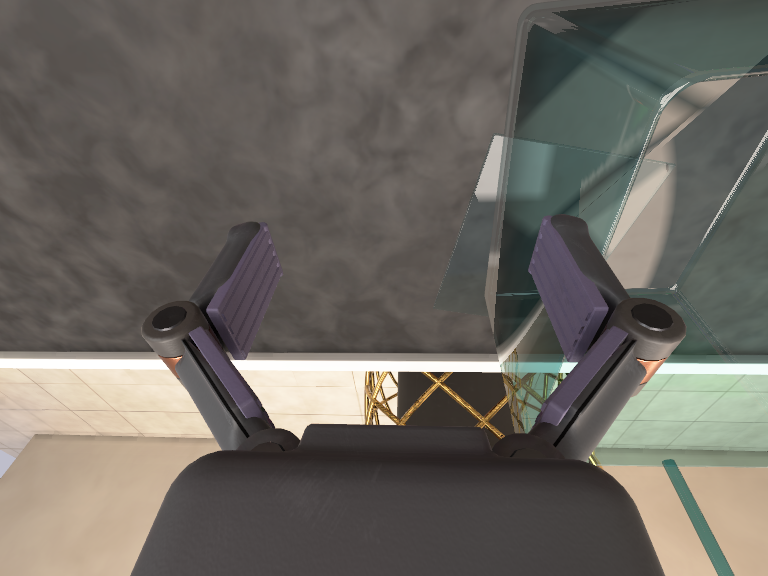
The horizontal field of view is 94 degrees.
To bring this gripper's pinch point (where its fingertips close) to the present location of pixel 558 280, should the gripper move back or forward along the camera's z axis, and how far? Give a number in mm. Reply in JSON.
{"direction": "back", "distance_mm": 24}

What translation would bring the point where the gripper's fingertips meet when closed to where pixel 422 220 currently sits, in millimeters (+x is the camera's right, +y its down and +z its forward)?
(29, -47, 203)

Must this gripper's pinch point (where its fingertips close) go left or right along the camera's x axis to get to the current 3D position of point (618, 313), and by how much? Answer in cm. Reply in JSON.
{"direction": "right", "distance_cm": 5.1}

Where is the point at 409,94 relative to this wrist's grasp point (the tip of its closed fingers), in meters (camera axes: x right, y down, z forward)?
(0.012, -0.127, 0.131)

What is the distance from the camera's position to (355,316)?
434 mm

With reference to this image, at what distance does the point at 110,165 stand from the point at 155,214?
5.2 cm

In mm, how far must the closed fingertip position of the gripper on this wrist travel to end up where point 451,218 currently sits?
214

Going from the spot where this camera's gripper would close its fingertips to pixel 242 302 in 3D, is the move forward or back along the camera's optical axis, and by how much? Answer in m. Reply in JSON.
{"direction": "back", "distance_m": 0.024}

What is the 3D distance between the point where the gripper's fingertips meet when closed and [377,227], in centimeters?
21.6

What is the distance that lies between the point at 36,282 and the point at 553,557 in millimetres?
572

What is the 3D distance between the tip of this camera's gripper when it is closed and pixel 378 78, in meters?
0.184

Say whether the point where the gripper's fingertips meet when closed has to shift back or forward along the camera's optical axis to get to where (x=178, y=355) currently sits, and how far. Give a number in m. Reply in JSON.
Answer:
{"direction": "back", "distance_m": 0.040}

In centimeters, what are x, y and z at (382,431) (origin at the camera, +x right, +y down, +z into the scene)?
(0.0, 2.5, 6.2)

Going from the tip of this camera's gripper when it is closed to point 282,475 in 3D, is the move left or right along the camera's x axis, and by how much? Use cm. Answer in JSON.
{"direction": "left", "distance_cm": 2.2}

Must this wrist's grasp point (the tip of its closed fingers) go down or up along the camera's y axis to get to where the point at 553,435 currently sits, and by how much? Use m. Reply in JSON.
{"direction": "down", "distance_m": 0.047}

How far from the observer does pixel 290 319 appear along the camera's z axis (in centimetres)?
44.4

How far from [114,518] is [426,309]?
103.58 inches

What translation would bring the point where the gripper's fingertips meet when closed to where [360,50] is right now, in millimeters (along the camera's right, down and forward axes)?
(-23, -148, 114)

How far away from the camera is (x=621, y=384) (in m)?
0.083

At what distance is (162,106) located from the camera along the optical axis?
0.920 feet
